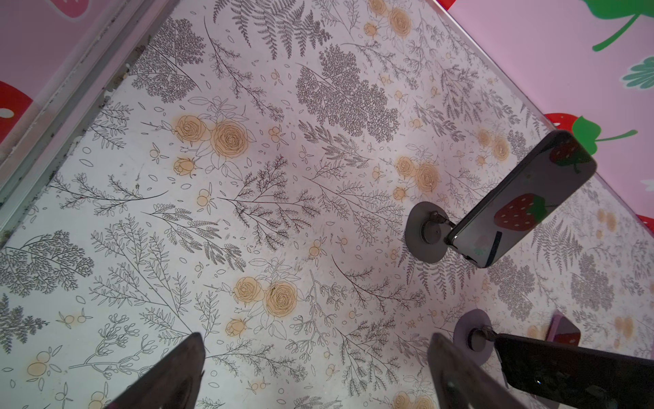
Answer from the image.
Q1. Which direction of camera yaw, right or left, would take the dark phone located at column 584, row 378 farther from the middle of the image?
A1. left

Q2. Would the dark phone mostly fit inside a crop of the image's right half?
A2. yes

